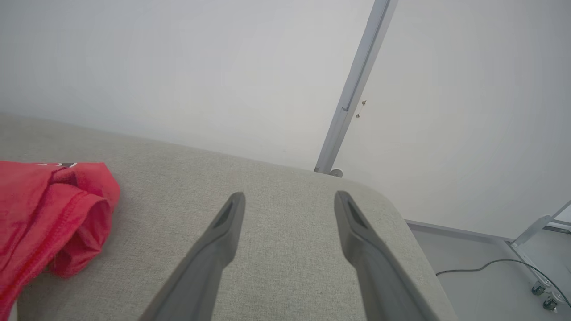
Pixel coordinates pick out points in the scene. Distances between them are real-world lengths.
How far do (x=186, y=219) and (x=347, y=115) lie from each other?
0.52 meters

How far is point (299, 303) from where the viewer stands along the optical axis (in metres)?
0.23

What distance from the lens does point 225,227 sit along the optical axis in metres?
0.08

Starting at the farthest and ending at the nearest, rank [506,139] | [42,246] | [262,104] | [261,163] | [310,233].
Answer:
1. [506,139]
2. [262,104]
3. [261,163]
4. [310,233]
5. [42,246]

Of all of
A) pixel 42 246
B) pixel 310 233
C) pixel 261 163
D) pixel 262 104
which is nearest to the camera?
pixel 42 246

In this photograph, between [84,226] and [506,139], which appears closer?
[84,226]

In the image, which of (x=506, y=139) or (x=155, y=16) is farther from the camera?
(x=506, y=139)

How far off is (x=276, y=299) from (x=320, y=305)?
1.89 inches

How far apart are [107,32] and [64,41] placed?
106 mm

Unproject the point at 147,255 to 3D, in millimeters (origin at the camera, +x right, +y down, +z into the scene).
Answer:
(-142, 99, 228)

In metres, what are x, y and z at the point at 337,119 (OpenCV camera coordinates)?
(0.153, -0.117, 0.635)

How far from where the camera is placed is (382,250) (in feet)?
0.24

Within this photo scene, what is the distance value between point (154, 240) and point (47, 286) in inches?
3.57

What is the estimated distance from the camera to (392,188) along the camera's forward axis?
80.5 cm

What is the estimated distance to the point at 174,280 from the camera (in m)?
0.06

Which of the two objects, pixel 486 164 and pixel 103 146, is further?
pixel 486 164

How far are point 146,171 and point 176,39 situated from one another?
0.31 m

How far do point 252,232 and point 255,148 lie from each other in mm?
363

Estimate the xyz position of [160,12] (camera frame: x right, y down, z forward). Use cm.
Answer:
(-25.4, -30.4, 44.4)

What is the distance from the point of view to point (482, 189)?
79.8cm

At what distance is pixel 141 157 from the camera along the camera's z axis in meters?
0.36

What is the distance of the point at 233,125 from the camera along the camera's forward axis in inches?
22.96

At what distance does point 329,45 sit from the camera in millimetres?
485
